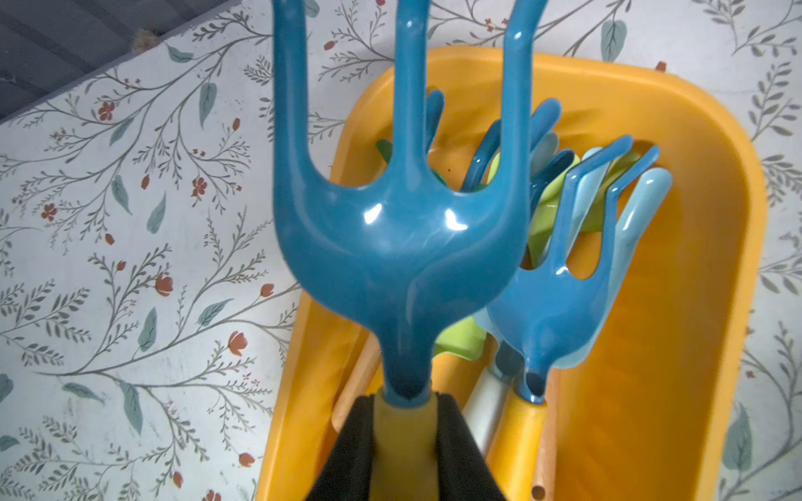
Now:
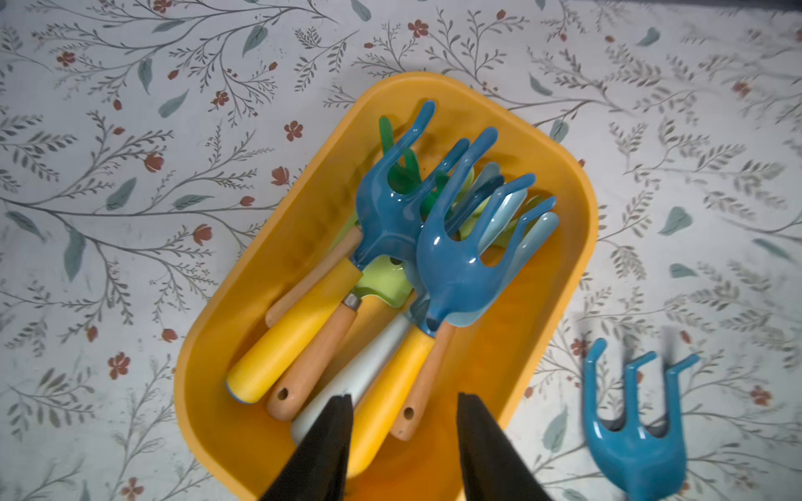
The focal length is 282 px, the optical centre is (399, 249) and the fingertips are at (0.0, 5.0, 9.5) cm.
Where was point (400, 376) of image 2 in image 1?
[516, 463]
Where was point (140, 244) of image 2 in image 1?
[185, 374]
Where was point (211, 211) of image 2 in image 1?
[236, 315]
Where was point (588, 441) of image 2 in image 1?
[792, 443]
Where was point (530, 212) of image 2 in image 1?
[622, 178]
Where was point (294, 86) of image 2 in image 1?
[266, 137]
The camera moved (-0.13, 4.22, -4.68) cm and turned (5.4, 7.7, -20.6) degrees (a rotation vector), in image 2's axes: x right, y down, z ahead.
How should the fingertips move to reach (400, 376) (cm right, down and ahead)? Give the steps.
Same point in image 1: (516, 463)
Lens distortion: small
With the camera's turn undone = (516, 463) rotated by (-5.4, -7.7, 20.6) degrees = (392, 524)
Disparity in y = 524 - 376 = 148 px
Pixels from centre = 524 - 249 = 275 px
Depth = (focal length * move down - pixels from centre * move ahead) / disparity = (282 * 4.22 - 275 * (-4.68)) / 148 = (1190.04 - (-1287)) / 148 = 2477.04 / 148 = 16.7 cm
Right of the camera: about 0.1 cm
Down from the camera: about 7.1 cm
Offset = (right, down, depth) - fingertips = (0.1, 7.1, 16.7) - (0.0, 5.0, 9.5) = (0.1, 2.1, 7.2) cm
Would the fingertips close on that exact spot? no
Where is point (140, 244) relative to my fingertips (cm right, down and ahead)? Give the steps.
Same point in image 1: (185, 374)
Lens distortion: small
With the camera's turn undone = (185, 374) rotated by (-5.4, -7.7, 20.6) degrees = (65, 319)
Disparity in x = 65 - 140 = -75 px
Pixels from centre = 65 - 399 = -334 px
Depth = (focal length * move right - pixels from centre * move ahead) / disparity = (282 * (-0.13) - (-334) * (-4.68)) / (-75) = (-36.66 - 1563.12) / (-75) = -1599.78 / (-75) = 21.3 cm
Right of the camera = (x - centre x) * depth / focal length = (140 - 399) * 21.3 / 282 = -19.6 cm
Down from the camera = (y - centre y) * depth / focal length = (244 - 249) * 21.3 / 282 = -0.4 cm
Offset = (right, down, depth) - fingertips = (-19.6, -0.4, 21.3) - (0.0, 5.0, 9.5) = (-19.6, -5.4, 11.8) cm
Would the fingertips close on that exact spot? no
